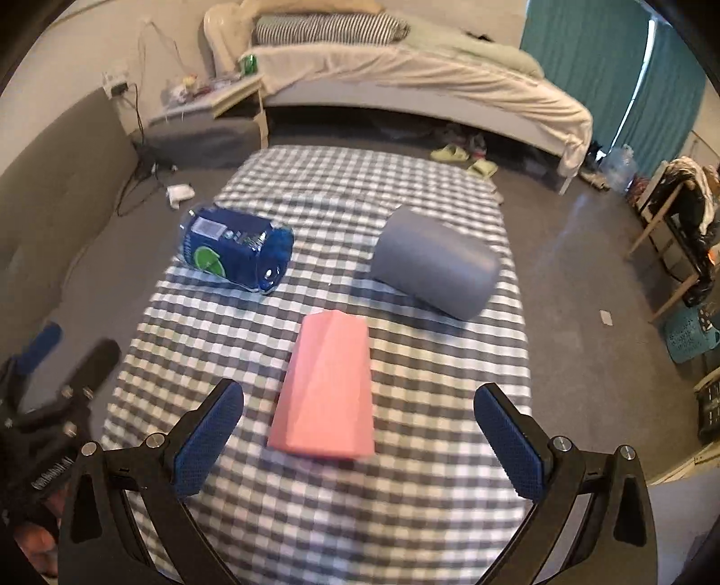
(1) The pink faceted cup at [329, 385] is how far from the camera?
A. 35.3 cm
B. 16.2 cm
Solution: B.
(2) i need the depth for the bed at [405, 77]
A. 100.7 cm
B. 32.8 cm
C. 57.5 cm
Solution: A.
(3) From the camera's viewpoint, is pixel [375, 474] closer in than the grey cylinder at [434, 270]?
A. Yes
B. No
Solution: A.
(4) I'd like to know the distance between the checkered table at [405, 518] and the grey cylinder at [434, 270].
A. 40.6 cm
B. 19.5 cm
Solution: B.
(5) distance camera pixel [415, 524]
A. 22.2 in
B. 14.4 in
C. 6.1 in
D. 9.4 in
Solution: C.
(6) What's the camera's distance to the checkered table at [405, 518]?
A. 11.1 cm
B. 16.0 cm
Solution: B.
